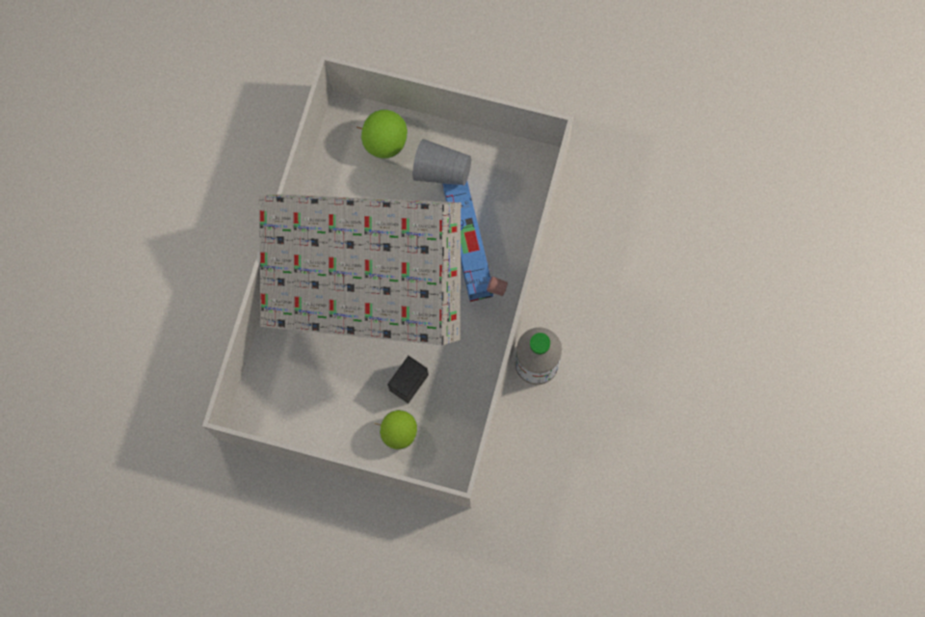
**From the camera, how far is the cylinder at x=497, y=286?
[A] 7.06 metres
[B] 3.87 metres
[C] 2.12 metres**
[C] 2.12 metres

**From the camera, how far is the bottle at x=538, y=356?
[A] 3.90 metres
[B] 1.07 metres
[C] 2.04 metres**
[C] 2.04 metres

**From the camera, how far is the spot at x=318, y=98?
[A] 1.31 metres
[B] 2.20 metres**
[B] 2.20 metres

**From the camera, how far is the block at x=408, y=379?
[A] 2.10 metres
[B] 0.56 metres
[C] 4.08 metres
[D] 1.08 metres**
[A] 2.10 metres

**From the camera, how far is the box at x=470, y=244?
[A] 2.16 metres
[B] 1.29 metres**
[A] 2.16 metres

